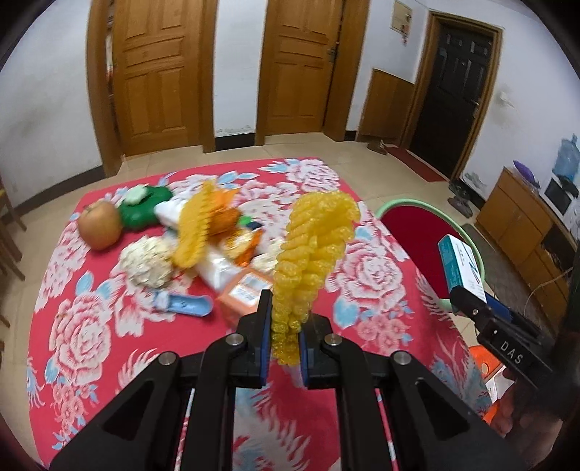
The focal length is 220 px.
- the spot at x=365, y=226 or the spot at x=191, y=370 farther away: The spot at x=365, y=226.
- sensor-to-spot at x=450, y=91 distance: 158.6 centimeters.
- Euclidean the spot at x=419, y=94–the spot at x=129, y=266: 301.1 centimeters.
- straight-line distance the spot at x=450, y=91 to the spot at x=295, y=417: 298.2 centimeters.
- extra camera distance the spot at x=129, y=266 compared to the spot at x=250, y=421: 5.5 centimeters.
- the spot at x=295, y=417 distance from viewpoint: 14.2 centimeters.
- the spot at x=419, y=94 depth: 189.0 centimeters.
